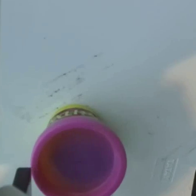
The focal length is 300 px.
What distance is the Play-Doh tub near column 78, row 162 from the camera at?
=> Approximately 166mm.
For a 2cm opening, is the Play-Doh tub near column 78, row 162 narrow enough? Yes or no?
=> No.
